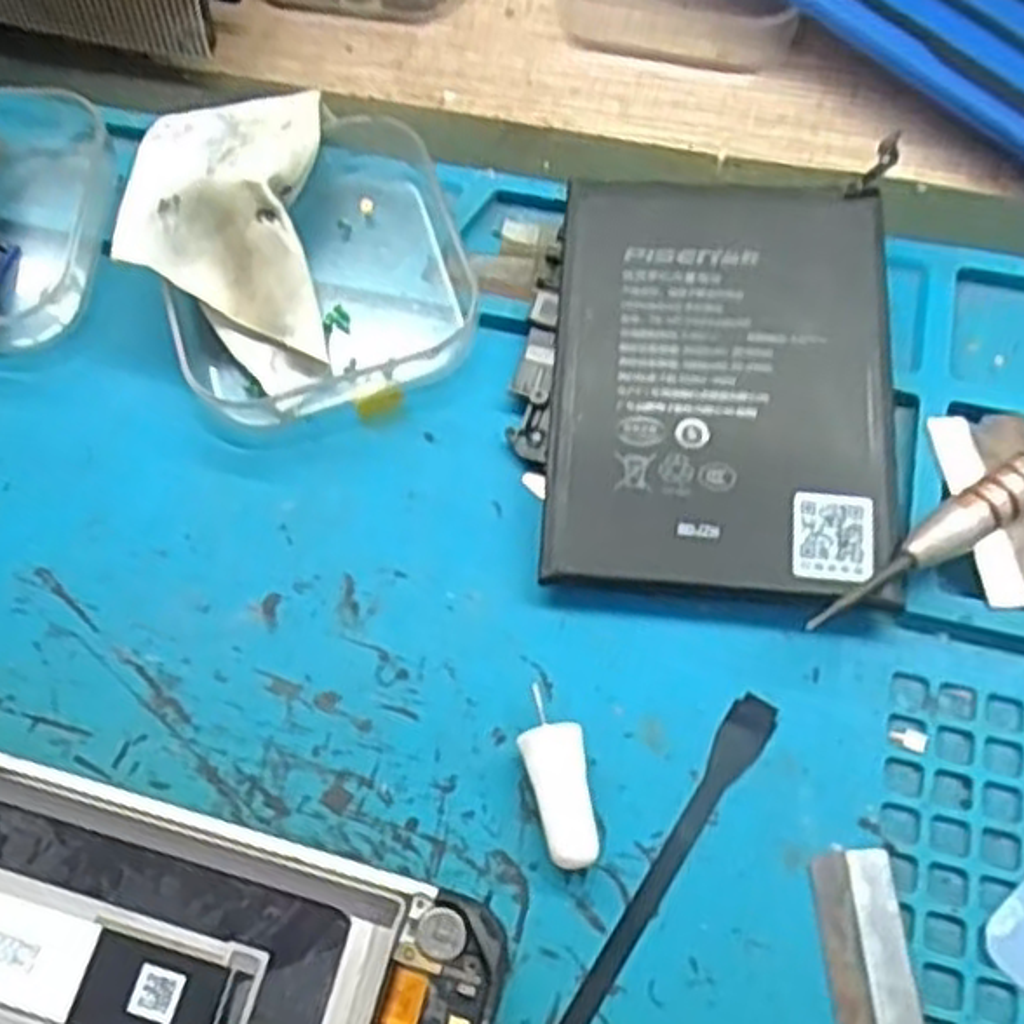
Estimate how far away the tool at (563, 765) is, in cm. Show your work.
Edge pixels: (533, 683), (587, 868)
Real size parallel to the image plane ≈ 3.3 cm
Size in pixels = √((587 - 533)² + (868 - 683)²) = 193 px
Focal length ≈ 1080 px
Distance = focal length · real size / size in pixels = 1080 · 3.3 / 193 = 18.5 cm
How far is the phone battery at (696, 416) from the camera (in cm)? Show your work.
Edge pixels: (718, 187), (718, 589)
Real size parallel to the image plane ≈ 7.9 cm
Size in pixels = 589 - 187 = 402 px
Distance = focal length · real size / size in pixels = 1080 · 7.9 / 402 = 21.2 cm
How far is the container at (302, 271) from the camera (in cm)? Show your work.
Edge pixels: (109, 257), (467, 257)
Real size parallel to the image plane ≈ 7.5 cm
Size in pixels = 467 - 109 = 358 px
Distance = focal length · real size / size in pixels = 1080 · 7.5 / 358 = 22.6 cm
